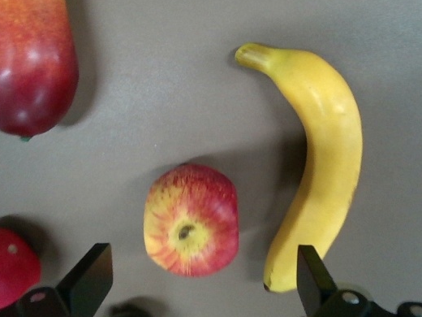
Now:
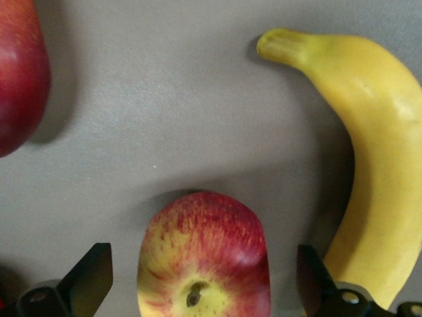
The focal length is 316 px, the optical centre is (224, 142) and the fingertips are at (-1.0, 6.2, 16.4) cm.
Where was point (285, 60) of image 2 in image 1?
[255, 67]
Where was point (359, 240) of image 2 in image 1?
[305, 199]
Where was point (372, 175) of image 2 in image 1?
[315, 152]
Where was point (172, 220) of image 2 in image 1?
[169, 180]
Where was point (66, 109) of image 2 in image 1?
[88, 98]
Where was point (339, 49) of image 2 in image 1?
[293, 60]
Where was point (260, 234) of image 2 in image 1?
[233, 192]
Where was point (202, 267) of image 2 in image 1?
[190, 212]
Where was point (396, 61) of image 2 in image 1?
[333, 70]
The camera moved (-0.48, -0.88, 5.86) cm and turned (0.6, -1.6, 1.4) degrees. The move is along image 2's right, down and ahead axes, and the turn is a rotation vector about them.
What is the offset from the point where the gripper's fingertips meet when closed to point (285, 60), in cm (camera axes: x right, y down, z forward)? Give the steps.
In image 1: (255, 67)
Lens distortion: small
Corrected for the turn = (255, 67) rotated by (-0.6, 1.6, -1.4) degrees = (262, 69)
Shift in x = 262 − 285 = -23 px
Pixels from centre = 262 − 224 = 38 px
Depth = (focal length × move right − pixels from centre × move ahead) / shift = (316 × (-0.48) − 38 × 5.86) / (-23) = (-151.68 − 222.68) / (-23) = -374.36 / (-23) = 16.3 cm
Right of the camera = (x − centre x) × depth / focal length = (285 − 224) × 16.3 / 316 = 3.1 cm
Down from the camera = (y − centre y) × depth / focal length = (60 − 142) × 16.3 / 316 = -4.2 cm
Offset = (right, down, depth) − fingertips = (3.1, -4.2, 16.3) − (-1.0, 6.2, 16.4) = (4.1, -10.4, -0.1) cm
Would closing now pinch that exact spot? no
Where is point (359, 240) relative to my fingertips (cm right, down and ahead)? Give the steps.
In image 1: (305, 199)
Lens distortion: small
Corrected for the turn = (305, 199) rotated by (-0.6, 1.6, -1.4) degrees = (316, 201)
Shift in x = 316 − 359 = -43 px
Pixels from centre = 316 − 224 = 92 px
Depth = (focal length × move right − pixels from centre × move ahead) / shift = (316 × (-0.48) − 92 × 5.86) / (-43) = (-151.68 − 539.12) / (-43) = -690.8 / (-43) = 16.1 cm
Right of the camera = (x − centre x) × depth / focal length = (359 − 224) × 16.1 / 316 = 6.9 cm
Down from the camera = (y − centre y) × depth / focal length = (240 − 142) × 16.1 / 316 = 5.0 cm
Offset = (right, down, depth) − fingertips = (6.9, 5.0, 16.1) − (-1.0, 6.2, 16.4) = (7.9, -1.2, -0.3) cm
Would closing now pinch that exact spot? no
